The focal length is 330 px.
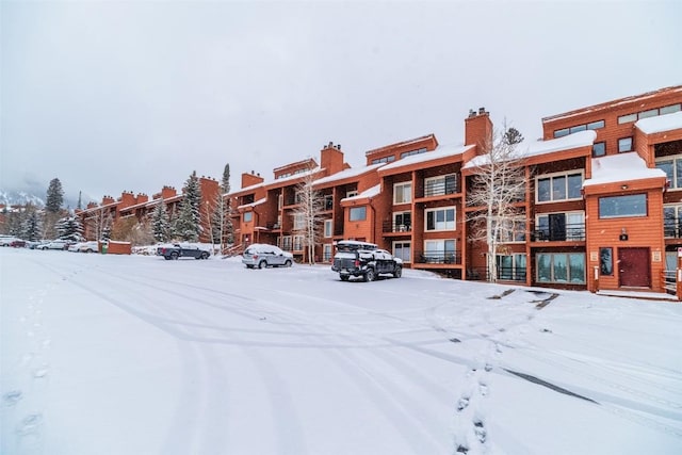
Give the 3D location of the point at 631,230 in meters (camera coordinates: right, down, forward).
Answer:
(14.60, 0.16, 16.36)

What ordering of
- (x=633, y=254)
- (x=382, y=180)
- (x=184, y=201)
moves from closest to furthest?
1. (x=633, y=254)
2. (x=382, y=180)
3. (x=184, y=201)

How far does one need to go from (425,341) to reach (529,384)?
81.5 inches

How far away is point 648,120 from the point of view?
19.2 meters

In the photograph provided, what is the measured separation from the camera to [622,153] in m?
21.0

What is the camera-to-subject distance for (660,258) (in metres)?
15.6

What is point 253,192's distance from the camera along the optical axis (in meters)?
39.5

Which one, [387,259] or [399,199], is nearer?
[387,259]

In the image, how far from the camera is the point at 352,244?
1720 cm

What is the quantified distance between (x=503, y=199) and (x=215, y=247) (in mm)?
36379

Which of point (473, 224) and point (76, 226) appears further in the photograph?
point (76, 226)

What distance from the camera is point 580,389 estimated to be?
165 inches

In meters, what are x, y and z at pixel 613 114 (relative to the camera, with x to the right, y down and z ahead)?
(18.29, -7.59, 21.86)

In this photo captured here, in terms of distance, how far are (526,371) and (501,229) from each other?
56.3 feet

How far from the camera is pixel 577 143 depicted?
61.5 feet

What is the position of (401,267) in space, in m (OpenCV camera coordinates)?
(3.70, 2.49, 19.98)

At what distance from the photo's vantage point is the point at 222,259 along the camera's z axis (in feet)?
113

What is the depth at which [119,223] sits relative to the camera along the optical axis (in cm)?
5322

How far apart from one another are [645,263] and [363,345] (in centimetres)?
1804

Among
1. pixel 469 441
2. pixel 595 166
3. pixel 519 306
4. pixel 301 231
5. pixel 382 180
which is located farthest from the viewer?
pixel 301 231

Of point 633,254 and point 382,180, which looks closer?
point 633,254

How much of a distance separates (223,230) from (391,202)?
27.6m

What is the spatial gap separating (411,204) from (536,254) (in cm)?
886
